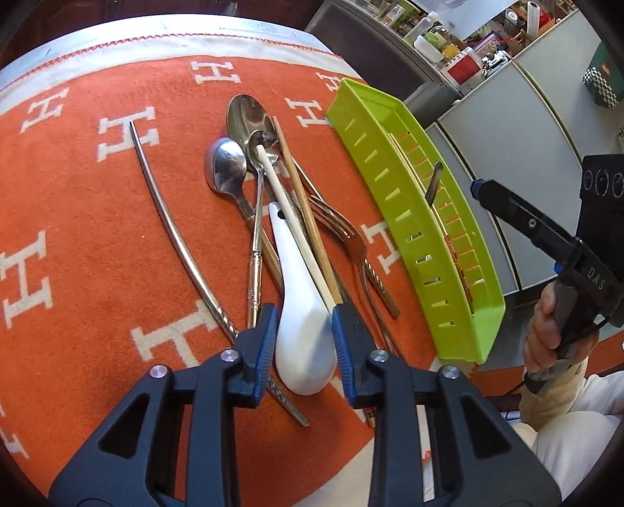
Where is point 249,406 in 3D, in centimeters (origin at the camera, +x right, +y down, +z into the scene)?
(-1.9, 5.3, 6.5)

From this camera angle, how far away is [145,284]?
103mm

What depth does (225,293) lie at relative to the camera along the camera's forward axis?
0.405ft

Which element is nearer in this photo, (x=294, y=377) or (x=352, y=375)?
(x=352, y=375)

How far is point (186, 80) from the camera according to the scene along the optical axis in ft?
0.531

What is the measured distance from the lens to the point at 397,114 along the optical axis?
0.275 meters

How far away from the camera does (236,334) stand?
113 mm

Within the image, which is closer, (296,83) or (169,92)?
(169,92)

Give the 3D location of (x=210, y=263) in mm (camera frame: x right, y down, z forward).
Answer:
(-52, 10, 125)

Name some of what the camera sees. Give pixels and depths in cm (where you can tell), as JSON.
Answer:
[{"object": "white chopstick", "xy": [288, 218], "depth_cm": 14.9}, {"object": "orange cloth", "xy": [78, 233]}, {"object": "white spoon", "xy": [302, 323], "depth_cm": 11.8}]

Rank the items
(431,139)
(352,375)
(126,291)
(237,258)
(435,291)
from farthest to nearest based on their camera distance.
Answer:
1. (431,139)
2. (435,291)
3. (237,258)
4. (126,291)
5. (352,375)

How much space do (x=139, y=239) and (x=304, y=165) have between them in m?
0.135

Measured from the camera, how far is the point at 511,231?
0.492 m

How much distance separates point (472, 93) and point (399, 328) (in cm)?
68.4

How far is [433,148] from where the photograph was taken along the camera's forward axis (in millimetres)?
251

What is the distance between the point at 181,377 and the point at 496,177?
0.746 meters

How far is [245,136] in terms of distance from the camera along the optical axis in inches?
5.89

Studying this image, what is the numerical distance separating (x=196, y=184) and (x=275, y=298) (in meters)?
0.086
